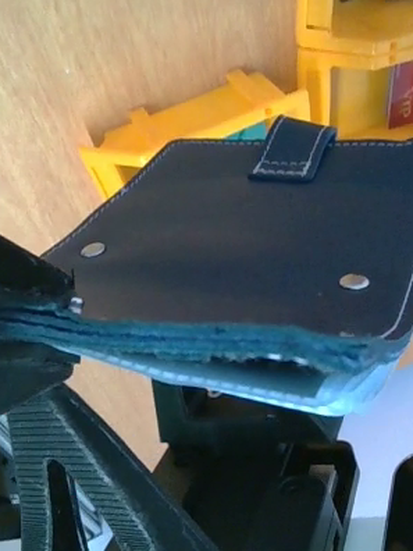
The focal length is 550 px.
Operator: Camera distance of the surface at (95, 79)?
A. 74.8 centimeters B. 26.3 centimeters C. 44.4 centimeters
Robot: C
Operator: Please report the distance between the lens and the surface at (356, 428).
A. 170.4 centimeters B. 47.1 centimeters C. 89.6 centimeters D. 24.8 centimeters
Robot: C
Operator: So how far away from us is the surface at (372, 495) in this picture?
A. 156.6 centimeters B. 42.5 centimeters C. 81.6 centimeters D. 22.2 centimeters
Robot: C
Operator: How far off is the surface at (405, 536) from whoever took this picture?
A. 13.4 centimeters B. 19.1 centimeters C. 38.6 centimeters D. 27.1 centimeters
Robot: A
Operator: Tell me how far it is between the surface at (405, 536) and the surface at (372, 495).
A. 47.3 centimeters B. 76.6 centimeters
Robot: B
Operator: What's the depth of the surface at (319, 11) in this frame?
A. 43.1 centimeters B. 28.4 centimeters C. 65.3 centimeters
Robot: A
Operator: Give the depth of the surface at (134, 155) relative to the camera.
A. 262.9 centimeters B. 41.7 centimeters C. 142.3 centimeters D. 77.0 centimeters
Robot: B
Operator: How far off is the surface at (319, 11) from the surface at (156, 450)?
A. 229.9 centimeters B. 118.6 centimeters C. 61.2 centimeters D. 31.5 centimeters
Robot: C
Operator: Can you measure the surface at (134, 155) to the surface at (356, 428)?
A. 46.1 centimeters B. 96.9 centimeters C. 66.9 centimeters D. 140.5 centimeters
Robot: C
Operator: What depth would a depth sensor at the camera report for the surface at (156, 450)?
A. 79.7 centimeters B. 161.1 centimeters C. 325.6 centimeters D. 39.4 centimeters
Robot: A
